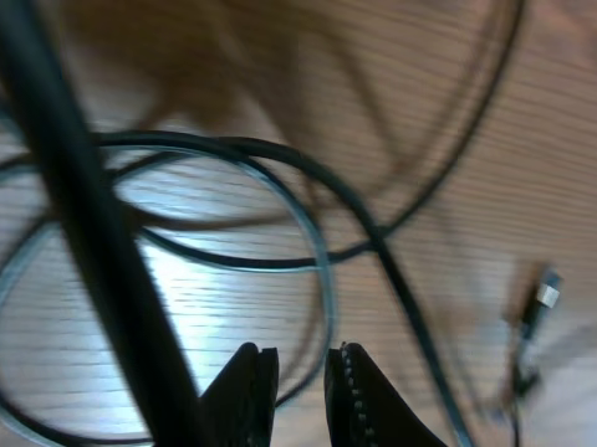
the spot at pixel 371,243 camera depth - 163 mm.
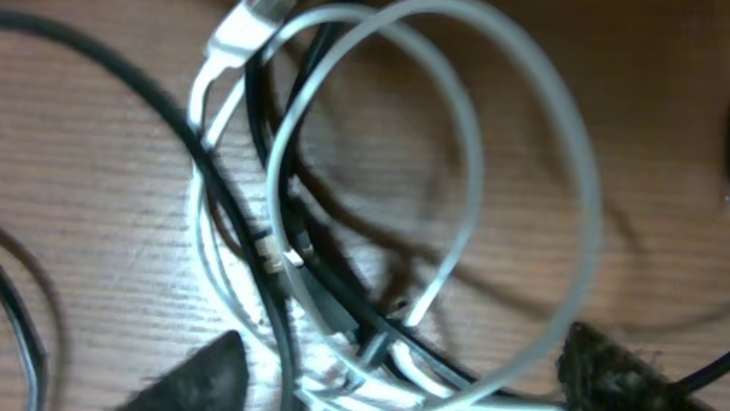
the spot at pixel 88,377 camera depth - 158 mm.
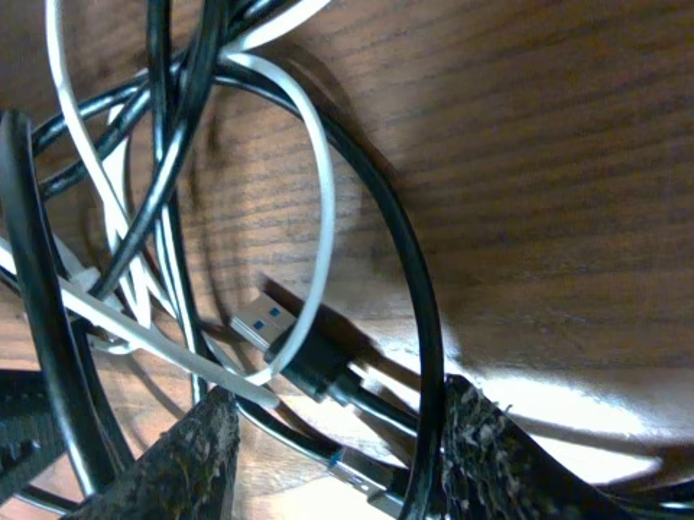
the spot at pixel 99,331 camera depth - 149 mm.
